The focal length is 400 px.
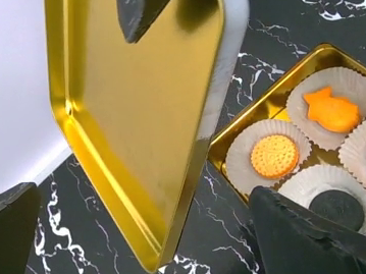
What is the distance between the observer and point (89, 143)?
0.309m

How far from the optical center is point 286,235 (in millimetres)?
122

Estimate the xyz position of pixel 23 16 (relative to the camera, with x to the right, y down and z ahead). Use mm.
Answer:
(-193, -145, 466)

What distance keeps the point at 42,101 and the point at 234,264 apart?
0.345m

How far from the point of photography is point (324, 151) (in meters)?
0.397

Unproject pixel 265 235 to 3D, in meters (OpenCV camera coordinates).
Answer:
(0.029, 0.035, 0.141)

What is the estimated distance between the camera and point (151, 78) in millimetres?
207

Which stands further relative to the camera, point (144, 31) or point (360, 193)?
point (360, 193)

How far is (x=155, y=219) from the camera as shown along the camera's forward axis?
245mm

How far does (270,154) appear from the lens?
1.389 feet

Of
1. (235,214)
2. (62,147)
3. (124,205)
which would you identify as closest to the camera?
(124,205)

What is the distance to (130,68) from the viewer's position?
22.5 centimetres

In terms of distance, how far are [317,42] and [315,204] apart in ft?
0.658

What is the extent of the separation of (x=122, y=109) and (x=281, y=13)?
1.128 feet

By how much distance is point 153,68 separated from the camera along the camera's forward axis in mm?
202

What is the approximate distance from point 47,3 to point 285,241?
8.93 inches

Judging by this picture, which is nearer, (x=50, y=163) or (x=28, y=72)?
(x=28, y=72)
